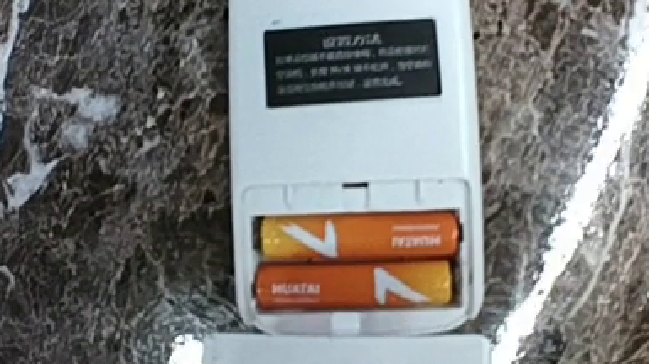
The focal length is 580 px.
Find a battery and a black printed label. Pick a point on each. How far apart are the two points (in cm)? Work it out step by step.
Battery: at (412, 235), depth ≈ 12.2 cm
Black printed label: at (359, 61), depth ≈ 12.0 cm
Gap across the image ≈ 3.8 cm
Depth gap = 12.2 - 12.0 = 0.2 cm
Distance = sqrt(gap across the image^2 + depth gap^2) = sqrt(3.8^2 + 0.2^2) = 3.8 cm
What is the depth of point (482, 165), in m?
0.14
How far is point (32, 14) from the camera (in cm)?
14.6
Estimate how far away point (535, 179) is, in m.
0.13
